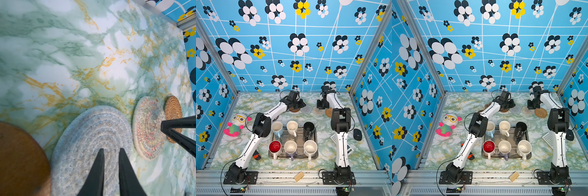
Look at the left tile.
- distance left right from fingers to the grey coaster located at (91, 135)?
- left 19mm
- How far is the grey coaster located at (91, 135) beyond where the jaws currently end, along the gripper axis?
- 23mm
